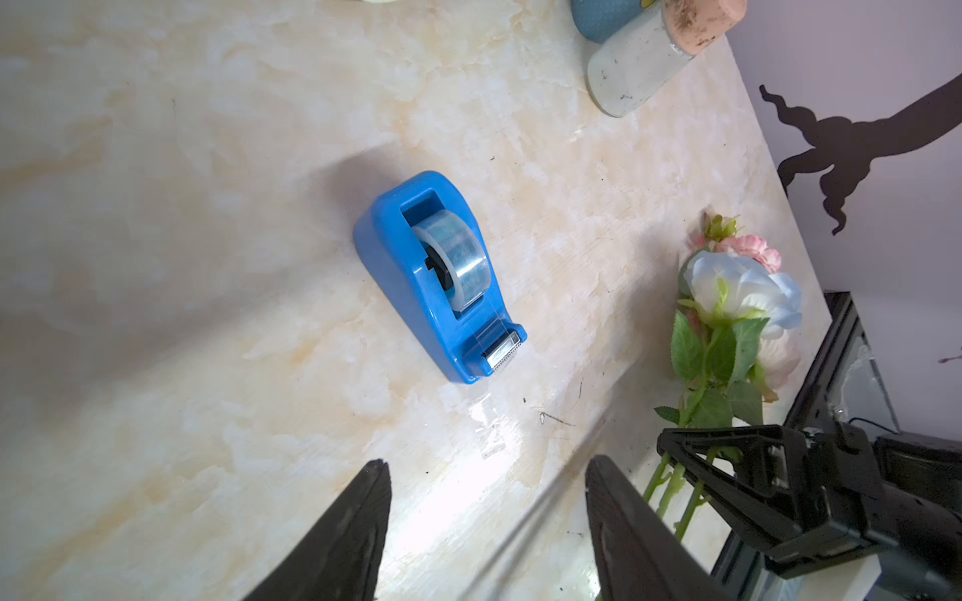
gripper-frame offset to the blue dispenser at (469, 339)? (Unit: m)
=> Left: 0.010 m; down: 0.030 m; forward: 0.108 m.
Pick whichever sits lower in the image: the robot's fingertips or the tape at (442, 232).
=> The robot's fingertips.
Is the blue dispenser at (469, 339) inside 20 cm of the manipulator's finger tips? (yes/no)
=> Yes.
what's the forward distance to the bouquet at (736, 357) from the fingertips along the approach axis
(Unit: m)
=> 0.153 m.
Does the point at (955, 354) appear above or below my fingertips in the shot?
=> Above.
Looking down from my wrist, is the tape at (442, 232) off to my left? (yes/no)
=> Yes.
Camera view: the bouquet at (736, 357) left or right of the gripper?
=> Right.
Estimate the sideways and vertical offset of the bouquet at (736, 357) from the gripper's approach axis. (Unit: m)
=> Right: 0.200 m; down: 0.079 m.
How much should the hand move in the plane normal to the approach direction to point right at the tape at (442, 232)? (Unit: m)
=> Left: 0.022 m; up: 0.035 m.
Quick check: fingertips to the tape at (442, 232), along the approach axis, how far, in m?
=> 0.103 m.
